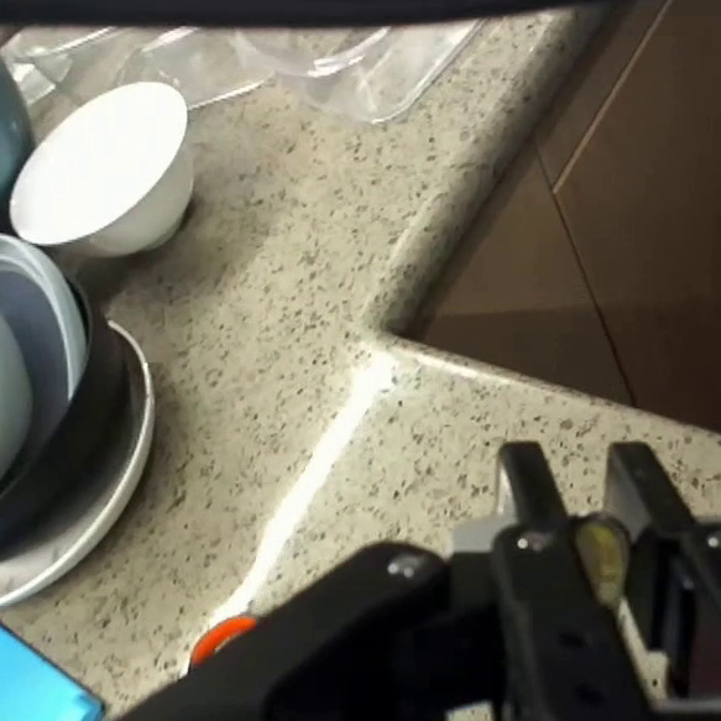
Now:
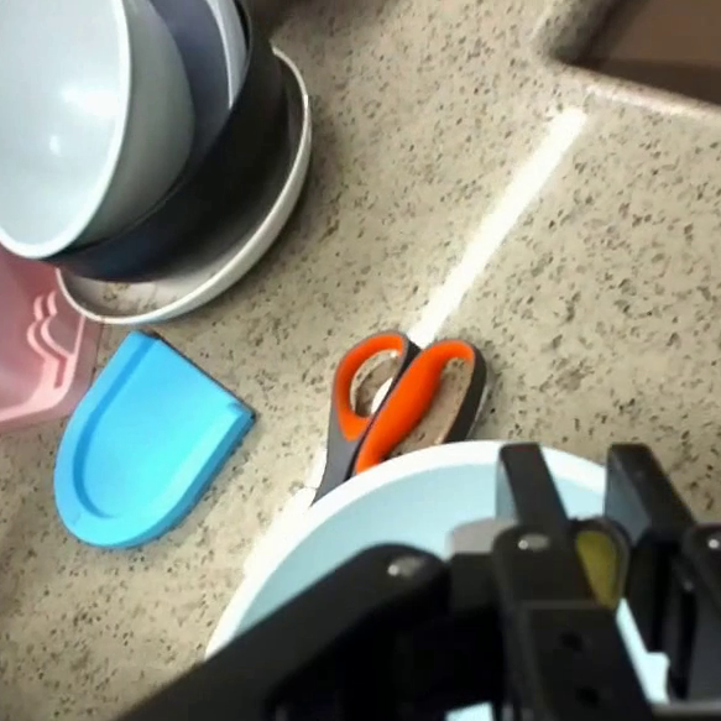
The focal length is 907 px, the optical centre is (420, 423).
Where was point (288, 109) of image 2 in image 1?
[130, 382]
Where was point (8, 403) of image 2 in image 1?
out of view
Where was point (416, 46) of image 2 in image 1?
[254, 317]
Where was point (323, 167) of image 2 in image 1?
[167, 436]
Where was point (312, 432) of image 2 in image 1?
out of view
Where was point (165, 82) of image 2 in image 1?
[1, 375]
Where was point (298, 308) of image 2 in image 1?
[147, 585]
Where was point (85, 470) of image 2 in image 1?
out of view
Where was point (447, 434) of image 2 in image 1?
out of view
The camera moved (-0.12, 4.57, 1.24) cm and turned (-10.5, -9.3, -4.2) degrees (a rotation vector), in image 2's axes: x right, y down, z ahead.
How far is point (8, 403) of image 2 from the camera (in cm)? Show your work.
Same point in image 1: out of view, so can't triangulate
Depth ≈ 50.7 cm
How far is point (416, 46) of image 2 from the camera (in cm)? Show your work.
Same point in image 1: (254, 317)
Lens distortion: small
Without the rotation = (254, 317) rotated by (10.5, 9.3, 4.2) degrees = (414, 139)
Parallax in y = 139 - 46 = 93 px
Pixels from centre = 139 - 423 = -284 px
Depth = (focal length · move down - pixels from centre · move ahead) / parallax = (907 · 4.57 - (-284) · 1.24) / 93 = (4144.99 - (-352.16)) / 93 = 4497.15 / 93 = 48.4 cm
